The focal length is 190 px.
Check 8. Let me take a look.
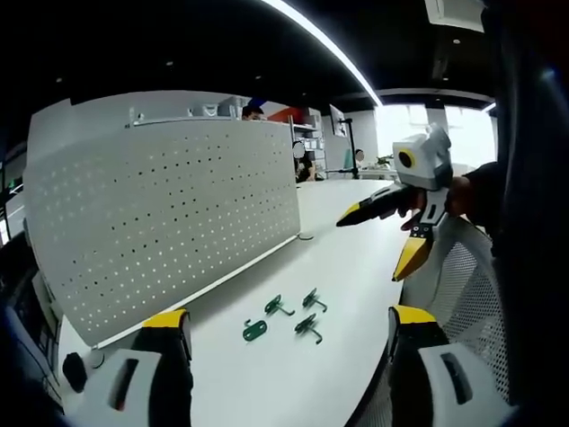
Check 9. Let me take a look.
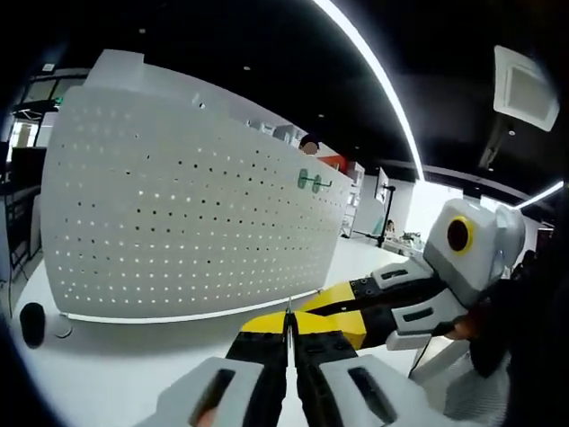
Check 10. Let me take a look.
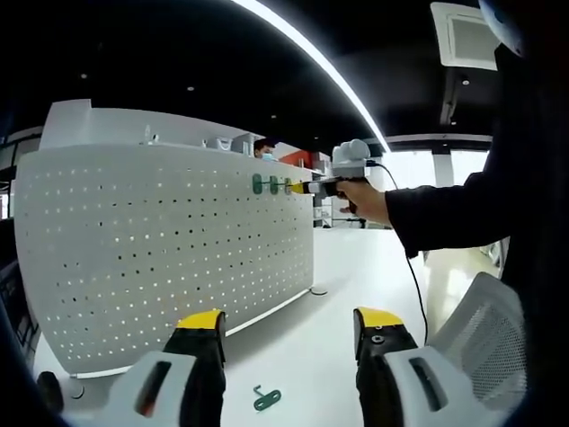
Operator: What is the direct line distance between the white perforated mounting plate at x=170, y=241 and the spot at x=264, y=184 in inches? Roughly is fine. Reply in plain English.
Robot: It's about 9 inches.
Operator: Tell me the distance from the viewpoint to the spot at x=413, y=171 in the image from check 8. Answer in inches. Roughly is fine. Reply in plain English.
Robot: It's 8 inches away.
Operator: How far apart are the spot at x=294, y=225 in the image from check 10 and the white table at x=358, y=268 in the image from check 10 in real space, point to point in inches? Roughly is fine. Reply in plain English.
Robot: I'd say 16 inches.
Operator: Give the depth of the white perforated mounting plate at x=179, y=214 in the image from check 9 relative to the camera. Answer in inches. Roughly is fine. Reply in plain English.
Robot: That's 10 inches.
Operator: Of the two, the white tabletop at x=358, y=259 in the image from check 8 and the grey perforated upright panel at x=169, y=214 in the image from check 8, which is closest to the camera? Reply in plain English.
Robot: Going with the grey perforated upright panel.
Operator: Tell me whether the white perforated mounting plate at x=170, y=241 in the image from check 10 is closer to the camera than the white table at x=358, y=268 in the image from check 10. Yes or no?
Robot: yes
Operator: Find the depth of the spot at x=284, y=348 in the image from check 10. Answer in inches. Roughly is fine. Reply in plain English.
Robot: I'd estimate 12 inches.
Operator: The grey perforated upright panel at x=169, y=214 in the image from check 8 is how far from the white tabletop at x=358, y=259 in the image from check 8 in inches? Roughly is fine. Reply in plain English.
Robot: Roughly 17 inches.
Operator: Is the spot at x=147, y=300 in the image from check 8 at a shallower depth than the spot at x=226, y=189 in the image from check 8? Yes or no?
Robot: yes
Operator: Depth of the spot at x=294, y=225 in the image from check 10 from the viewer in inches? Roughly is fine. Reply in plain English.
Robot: Maybe 20 inches.
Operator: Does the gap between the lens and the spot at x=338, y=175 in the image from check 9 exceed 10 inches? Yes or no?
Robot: yes
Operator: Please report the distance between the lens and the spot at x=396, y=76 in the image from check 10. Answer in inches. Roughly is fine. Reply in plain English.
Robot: Looks like 76 inches.
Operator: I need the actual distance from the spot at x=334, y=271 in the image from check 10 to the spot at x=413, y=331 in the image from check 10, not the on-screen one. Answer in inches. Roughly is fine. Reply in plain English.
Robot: The distance is about 18 inches.
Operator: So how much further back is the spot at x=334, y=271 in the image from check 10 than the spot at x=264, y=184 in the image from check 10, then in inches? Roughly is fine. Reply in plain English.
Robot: It's 12 inches deeper.
